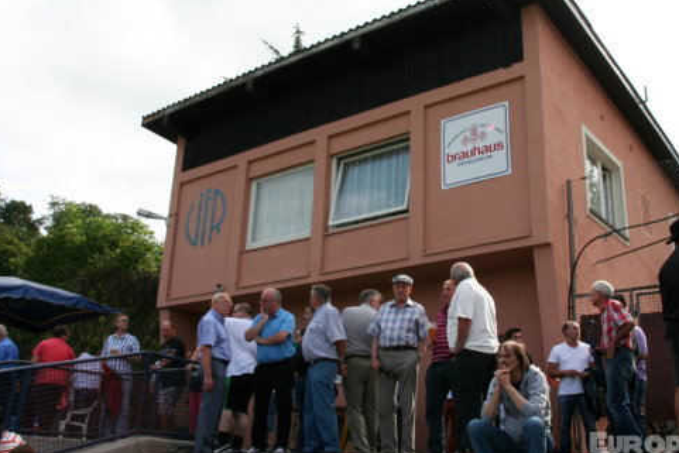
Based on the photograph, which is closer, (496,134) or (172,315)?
(496,134)

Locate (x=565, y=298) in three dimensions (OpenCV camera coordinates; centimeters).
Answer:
(301, 96, 1035)

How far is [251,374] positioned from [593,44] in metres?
7.71

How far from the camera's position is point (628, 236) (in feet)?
43.0

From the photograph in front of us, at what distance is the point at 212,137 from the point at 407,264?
20.3 ft

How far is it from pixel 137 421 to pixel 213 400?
1350 mm

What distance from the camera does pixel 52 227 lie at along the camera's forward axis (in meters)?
52.2

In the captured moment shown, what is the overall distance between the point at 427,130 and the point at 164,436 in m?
5.95

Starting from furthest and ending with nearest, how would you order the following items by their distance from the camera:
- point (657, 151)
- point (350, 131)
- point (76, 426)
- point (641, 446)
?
point (657, 151), point (350, 131), point (76, 426), point (641, 446)

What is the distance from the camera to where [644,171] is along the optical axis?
1461 cm

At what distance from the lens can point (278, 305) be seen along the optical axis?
855cm

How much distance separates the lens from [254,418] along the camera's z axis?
27.3 ft

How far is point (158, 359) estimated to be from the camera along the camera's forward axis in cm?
991

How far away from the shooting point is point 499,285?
11131mm

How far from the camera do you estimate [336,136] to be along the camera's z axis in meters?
13.6

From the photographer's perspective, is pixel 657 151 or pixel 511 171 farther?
pixel 657 151

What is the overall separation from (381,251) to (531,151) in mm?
2845

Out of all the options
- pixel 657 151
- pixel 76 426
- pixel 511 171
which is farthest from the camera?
pixel 657 151

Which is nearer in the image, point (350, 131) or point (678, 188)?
point (350, 131)

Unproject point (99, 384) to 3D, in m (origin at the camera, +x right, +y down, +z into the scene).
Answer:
(-2.82, 1.86, 9.34)

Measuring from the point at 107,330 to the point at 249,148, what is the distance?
6.99 m

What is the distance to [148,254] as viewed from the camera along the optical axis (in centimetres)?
4657

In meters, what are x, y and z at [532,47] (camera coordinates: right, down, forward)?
(2.81, -2.61, 11.25)
